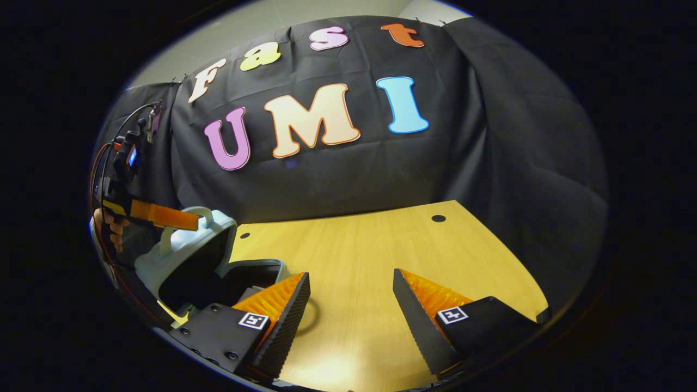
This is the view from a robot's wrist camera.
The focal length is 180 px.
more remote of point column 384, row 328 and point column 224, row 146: point column 224, row 146
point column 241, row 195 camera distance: 0.758 meters
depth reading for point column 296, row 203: 0.779 meters
